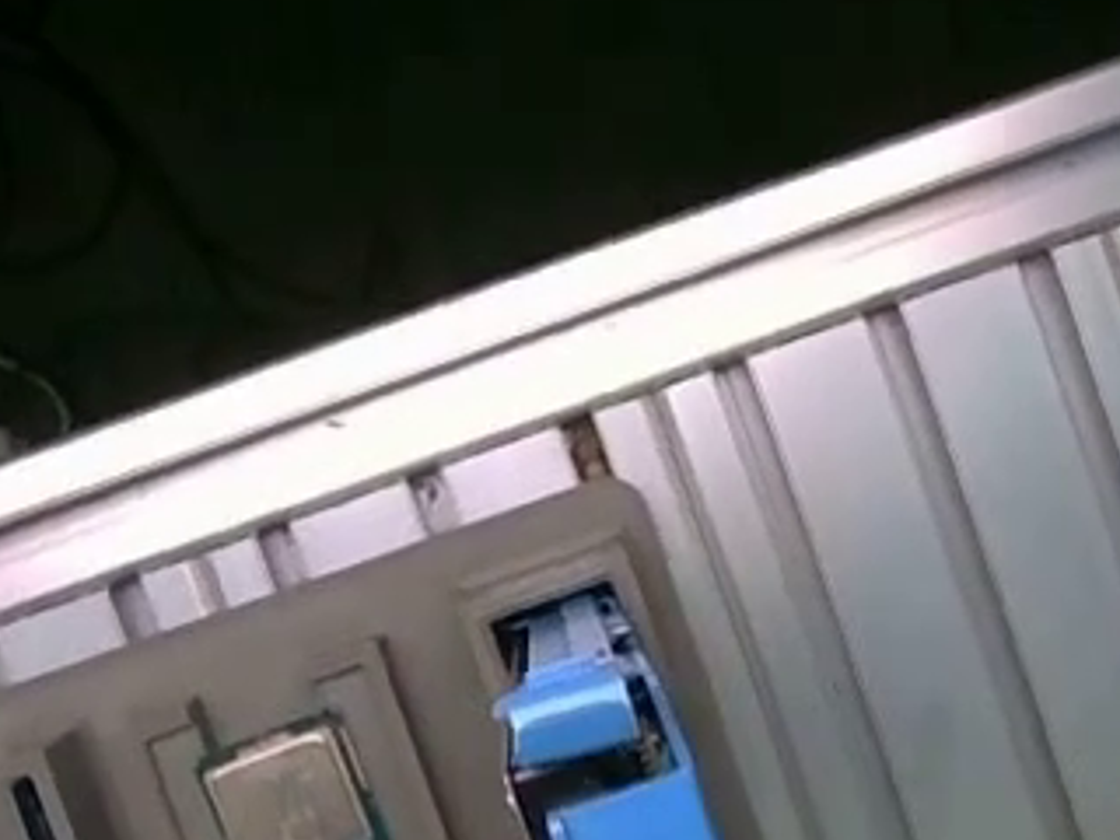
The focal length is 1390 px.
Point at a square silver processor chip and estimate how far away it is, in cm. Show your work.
Pixel: (288, 799)
Edge pixels: (224, 834), (354, 782)
Size in the image = √((354 − 224)² + (834 − 782)²) = 140 px
Real size ≈ 3.4 cm
Depth = focal length × real size / size in the image = 1390 × 3.4 / 140 = 33.8 cm
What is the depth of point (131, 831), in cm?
33.2
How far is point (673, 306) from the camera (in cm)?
34.2
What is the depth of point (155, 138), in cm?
116.8
